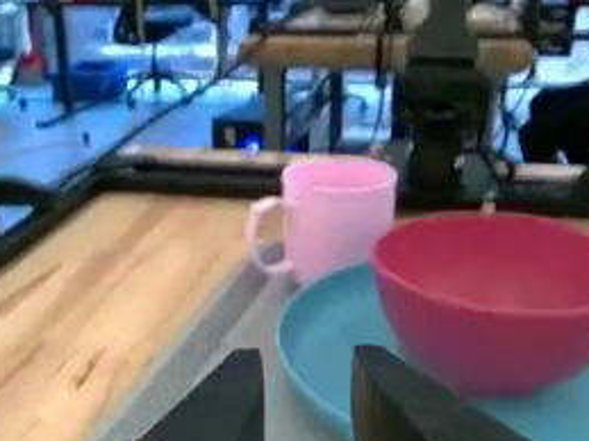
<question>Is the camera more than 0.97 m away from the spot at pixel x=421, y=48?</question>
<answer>Nope.</answer>
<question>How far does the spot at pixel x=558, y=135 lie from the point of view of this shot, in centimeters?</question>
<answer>219.9 cm.</answer>
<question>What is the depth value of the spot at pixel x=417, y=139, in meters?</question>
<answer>0.752 m.</answer>
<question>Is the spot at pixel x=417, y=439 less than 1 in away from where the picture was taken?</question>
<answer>Nope.</answer>
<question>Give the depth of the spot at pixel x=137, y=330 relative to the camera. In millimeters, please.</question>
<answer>533 mm.</answer>
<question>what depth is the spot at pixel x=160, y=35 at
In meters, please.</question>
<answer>5.036 m.</answer>
